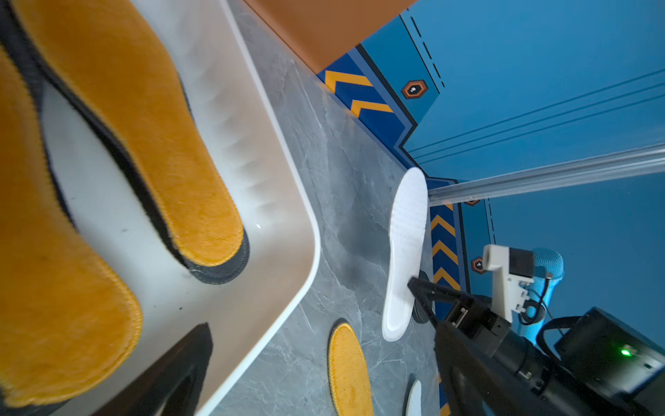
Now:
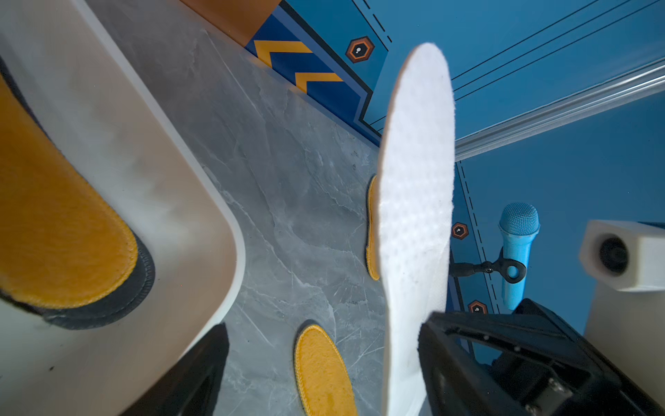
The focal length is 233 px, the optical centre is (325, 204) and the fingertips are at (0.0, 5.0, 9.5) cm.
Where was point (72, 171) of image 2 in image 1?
[213, 168]
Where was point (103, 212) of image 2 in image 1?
[227, 200]
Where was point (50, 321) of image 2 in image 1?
[192, 273]
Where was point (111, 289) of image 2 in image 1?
[227, 258]
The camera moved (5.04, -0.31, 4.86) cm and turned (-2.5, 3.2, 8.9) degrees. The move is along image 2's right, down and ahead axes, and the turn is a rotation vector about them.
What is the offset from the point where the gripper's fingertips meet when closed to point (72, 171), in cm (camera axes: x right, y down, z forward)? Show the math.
In image 1: (213, 168)
Lens distortion: small
With the camera's turn undone = (213, 168) rotated by (2.5, -3.2, -8.9) degrees = (191, 176)
Parallax in x = 191 - 72 = 119 px
Pixels from centre = 191 - 325 = -134 px
Depth = (focal length · move right - pixels from centre · move ahead) / parallax = (233 · 5.04 - (-134) · 4.86) / 119 = (1174.32 - (-651.24)) / 119 = 1825.56 / 119 = 15.3 cm
Right of the camera ≈ -16.7 cm
Down from the camera ≈ -2.0 cm
Offset = (right, down, depth) - fingertips = (-16.7, -2.0, 15.3) - (0.0, 5.0, 9.5) = (-16.7, -7.0, 5.8) cm
Between the fingers? no
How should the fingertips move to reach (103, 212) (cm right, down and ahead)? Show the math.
In image 1: (227, 200)
Lens distortion: small
With the camera's turn undone = (227, 200) rotated by (2.5, -3.2, -8.9) degrees = (211, 206)
Parallax in x = 211 - 103 = 108 px
Pixels from centre = 211 - 325 = -114 px
Depth = (focal length · move right - pixels from centre · move ahead) / parallax = (233 · 5.04 - (-114) · 4.86) / 108 = (1174.32 - (-554.04)) / 108 = 1728.36 / 108 = 16.0 cm
Right of the camera = (x - centre x) · depth / focal length = (103 - 325) · 16.0 / 233 = -15.2 cm
Down from the camera = (y - centre y) · depth / focal length = (212 - 204) · 16.0 / 233 = 0.5 cm
Offset = (right, down, depth) - fingertips = (-15.2, 0.5, 16.0) - (0.0, 5.0, 9.5) = (-15.2, -4.5, 6.5) cm
Between the fingers? no
